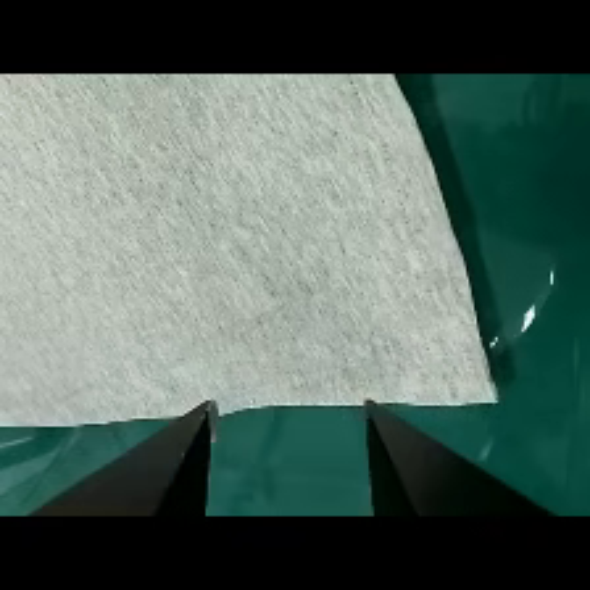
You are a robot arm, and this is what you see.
Camera distance of the surface at 22,259 (inches)? 11.8
Estimate the depth separation of the surface at 46,322 relative to the surface at 475,433. [inches] 2.7
Next: the surface at 543,161 or the surface at 409,288, which is closer to the camera? surface at 543,161
distance camera the surface at 101,264
[inches] 11.1
Estimate depth: the surface at 372,351. [inches] 9.6
How distant is the surface at 101,264 from the surface at 372,351 (inches)? 5.1
In the actual world, the surface at 409,288 is how far from the surface at 46,322 (inches)? 7.4
